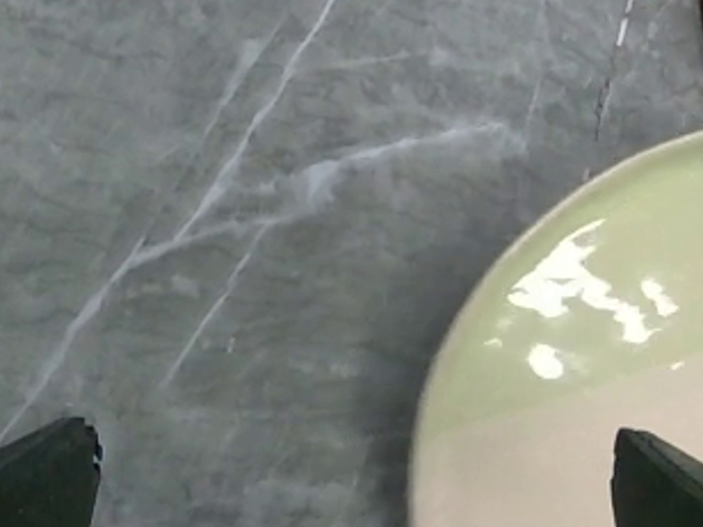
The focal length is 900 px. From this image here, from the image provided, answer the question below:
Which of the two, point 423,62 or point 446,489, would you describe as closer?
point 446,489

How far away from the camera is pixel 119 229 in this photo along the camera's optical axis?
0.839 ft

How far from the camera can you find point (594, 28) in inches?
14.07

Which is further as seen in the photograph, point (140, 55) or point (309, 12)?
point (309, 12)

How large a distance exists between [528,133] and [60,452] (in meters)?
0.25

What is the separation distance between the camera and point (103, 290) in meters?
0.25

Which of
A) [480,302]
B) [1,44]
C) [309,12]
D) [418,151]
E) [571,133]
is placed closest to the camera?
[1,44]

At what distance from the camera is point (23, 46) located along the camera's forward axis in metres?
0.24

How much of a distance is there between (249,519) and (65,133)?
0.415 ft

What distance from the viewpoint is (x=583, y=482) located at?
0.942ft

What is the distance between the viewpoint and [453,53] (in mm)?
320

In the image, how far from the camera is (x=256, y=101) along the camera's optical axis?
0.28 metres

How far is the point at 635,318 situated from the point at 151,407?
0.15m

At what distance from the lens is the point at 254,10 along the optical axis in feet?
0.91

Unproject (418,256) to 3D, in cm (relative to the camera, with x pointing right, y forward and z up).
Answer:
(2.4, 31.1, 0.2)

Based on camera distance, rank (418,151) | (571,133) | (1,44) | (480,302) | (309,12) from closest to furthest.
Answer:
(1,44), (480,302), (309,12), (418,151), (571,133)

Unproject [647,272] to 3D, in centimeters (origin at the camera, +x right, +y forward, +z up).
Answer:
(9.0, 26.9, -0.3)

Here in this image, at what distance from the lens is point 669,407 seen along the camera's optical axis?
28.1 centimetres

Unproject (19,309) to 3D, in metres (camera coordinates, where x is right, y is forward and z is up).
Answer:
(-0.088, 0.241, -0.012)

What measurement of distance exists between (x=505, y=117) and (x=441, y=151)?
0.108 ft

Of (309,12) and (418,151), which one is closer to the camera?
(309,12)

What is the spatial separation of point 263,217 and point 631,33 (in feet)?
0.61

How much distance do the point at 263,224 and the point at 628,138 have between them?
17.1 cm
